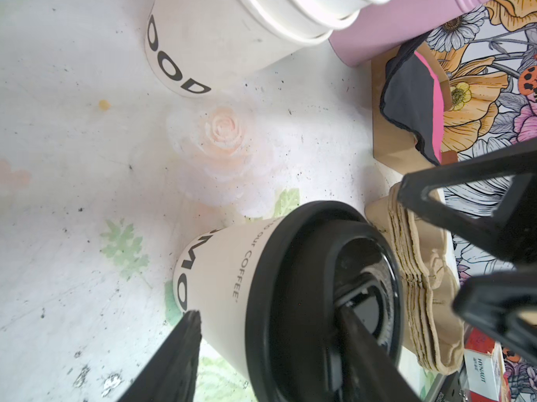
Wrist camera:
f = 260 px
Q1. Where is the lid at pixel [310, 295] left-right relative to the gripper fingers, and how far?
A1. 14 mm right.

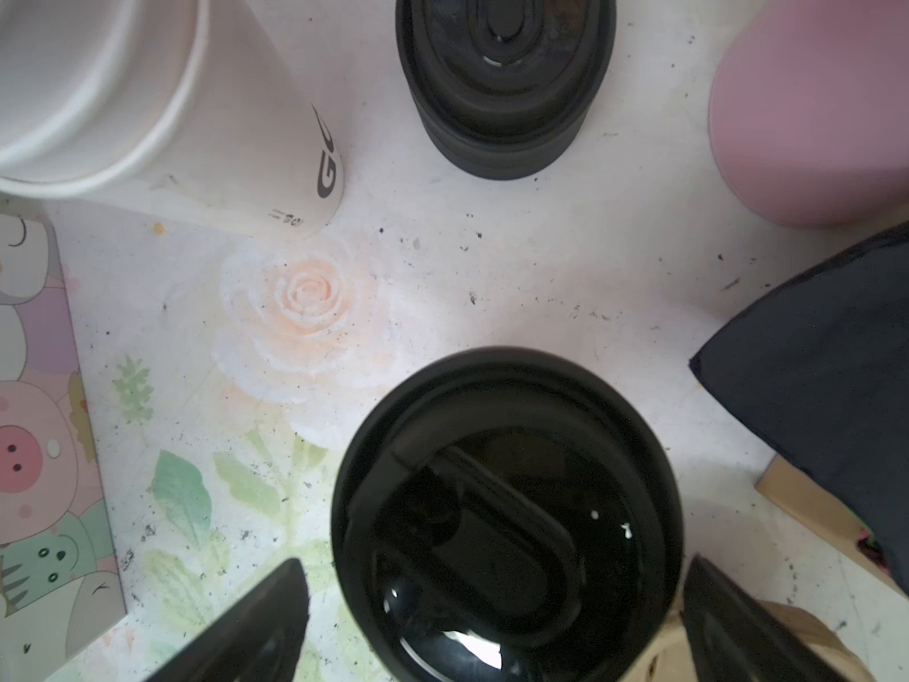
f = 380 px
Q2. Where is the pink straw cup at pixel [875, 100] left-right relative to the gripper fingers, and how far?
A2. 116 mm right.

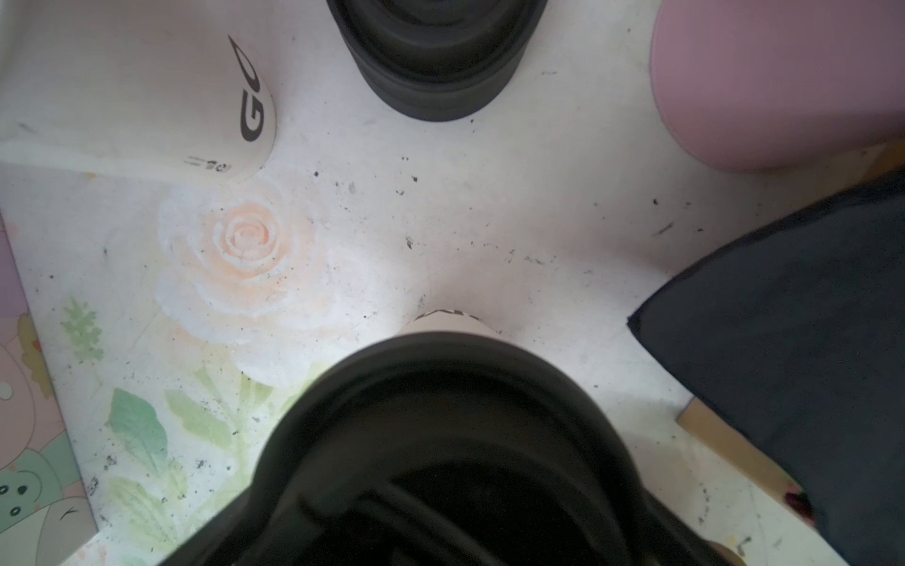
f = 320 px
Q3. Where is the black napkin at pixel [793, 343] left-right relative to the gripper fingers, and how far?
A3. 130 mm right.

